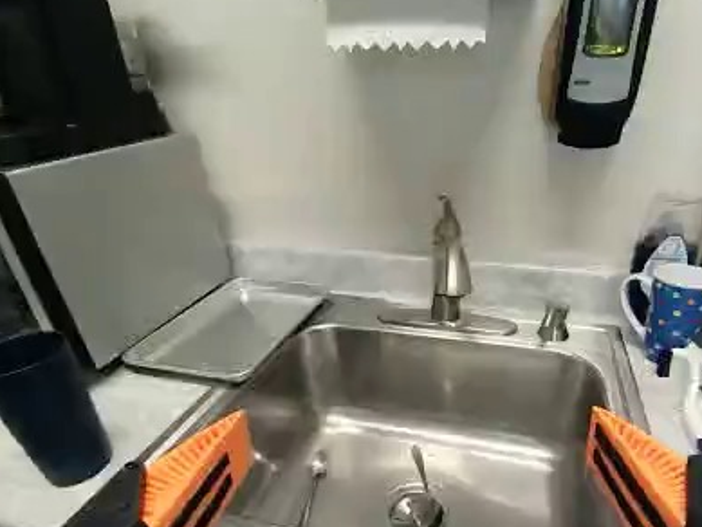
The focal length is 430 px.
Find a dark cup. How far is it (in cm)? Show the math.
Pixel: (42, 408)
Opposite edges: (4, 339), (98, 471)
Size in the image = sqrt((98 - 4)^2 + (471 - 339)^2) = 162 px
Real size: about 18.3 cm
Distance = focal length * real size / size in the image = 430 * 18.3 / 162 = 48.6 cm
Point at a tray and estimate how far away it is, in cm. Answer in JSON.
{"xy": [228, 327], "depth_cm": 81.3}
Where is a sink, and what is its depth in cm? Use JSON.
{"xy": [551, 493], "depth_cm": 71.3}
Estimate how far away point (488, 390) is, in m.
0.785
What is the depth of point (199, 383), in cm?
66.9
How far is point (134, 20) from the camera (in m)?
0.769
